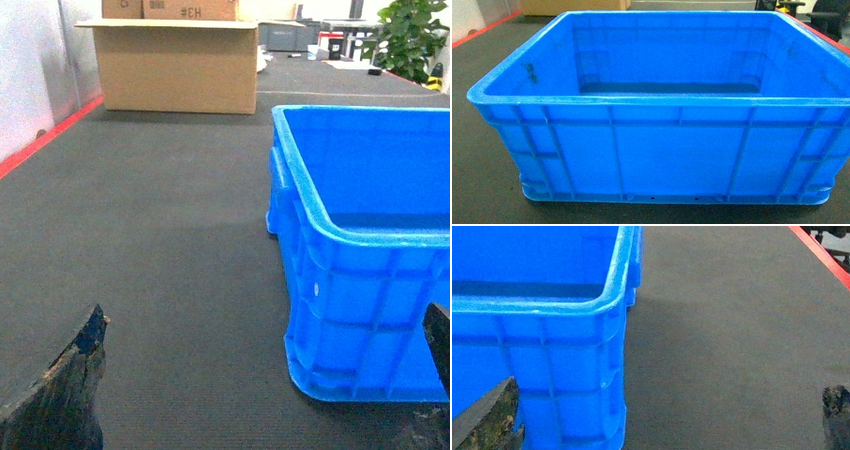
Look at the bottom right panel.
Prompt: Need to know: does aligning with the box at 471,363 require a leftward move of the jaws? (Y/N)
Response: Y.

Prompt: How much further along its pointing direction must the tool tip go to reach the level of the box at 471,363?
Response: Estimated 12.6 centimeters.

